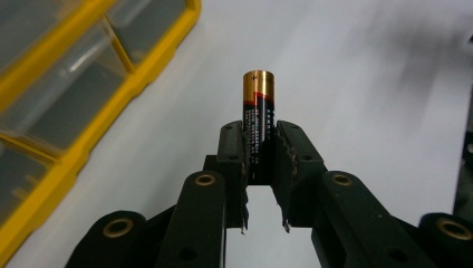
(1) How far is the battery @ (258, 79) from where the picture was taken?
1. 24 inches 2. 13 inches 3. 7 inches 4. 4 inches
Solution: 4
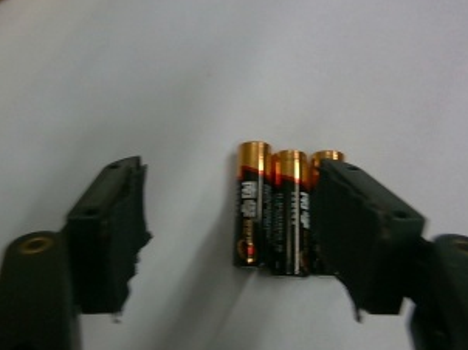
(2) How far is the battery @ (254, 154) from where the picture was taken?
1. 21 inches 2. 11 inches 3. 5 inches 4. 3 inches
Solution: 3
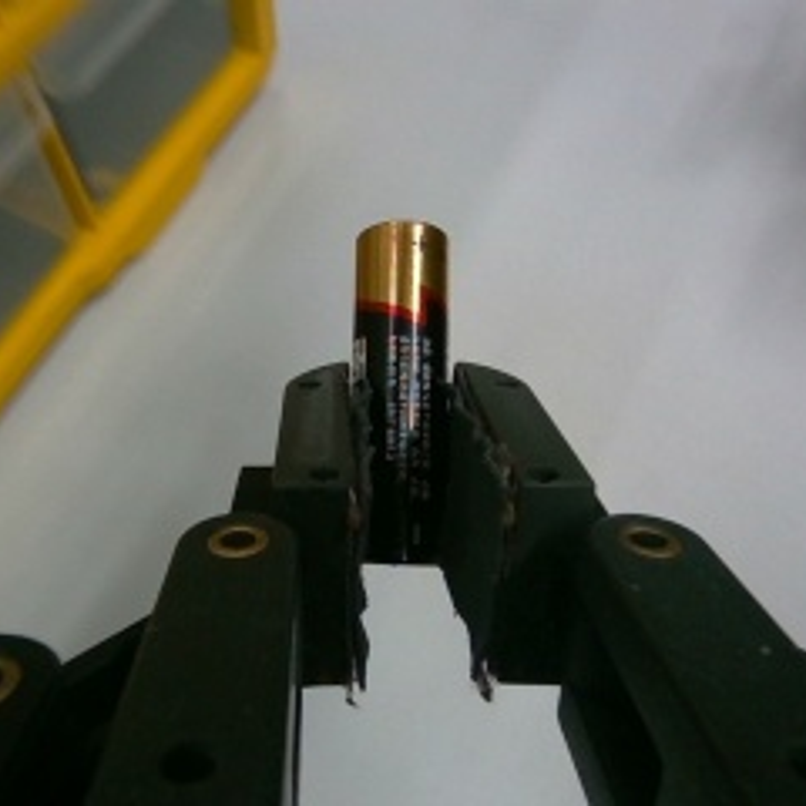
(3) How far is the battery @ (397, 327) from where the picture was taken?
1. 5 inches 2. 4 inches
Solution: 2
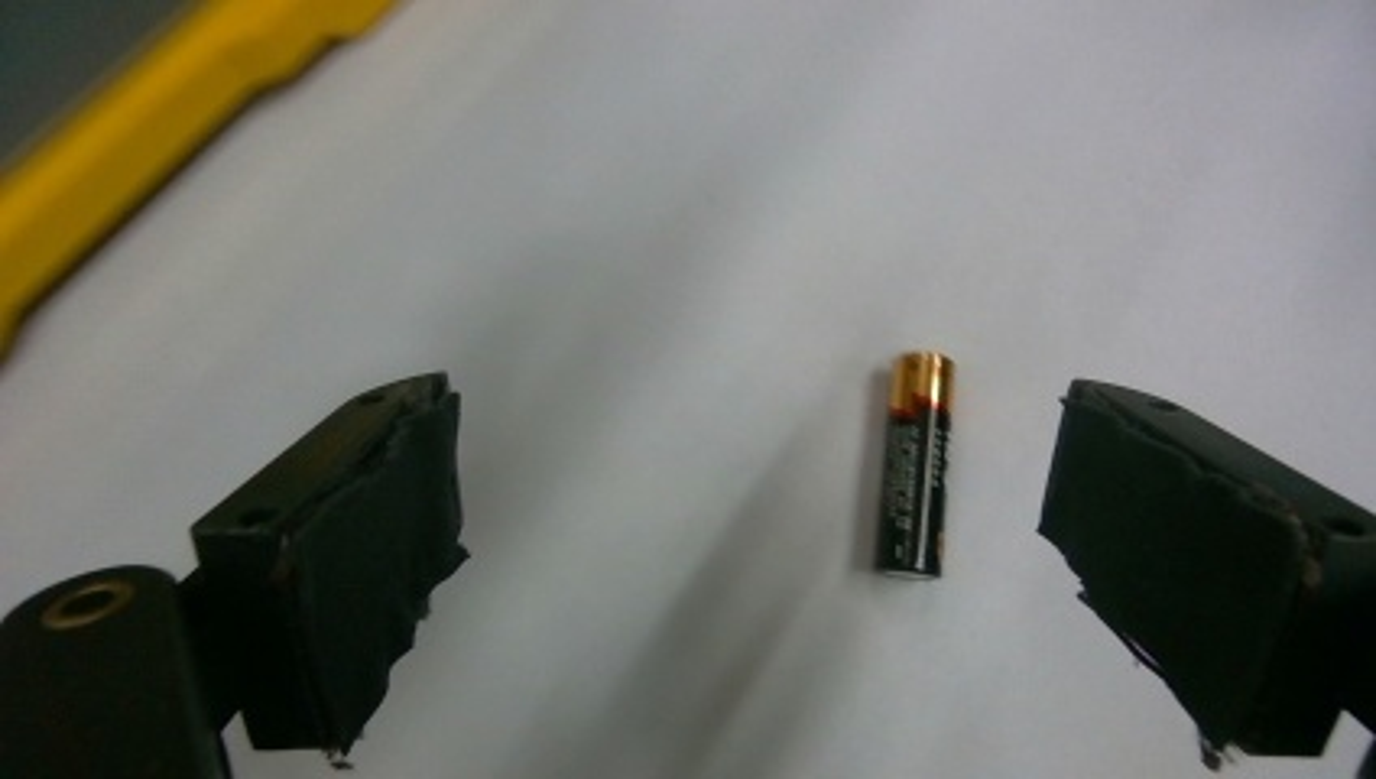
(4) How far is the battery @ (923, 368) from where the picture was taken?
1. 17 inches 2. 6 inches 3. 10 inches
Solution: 2
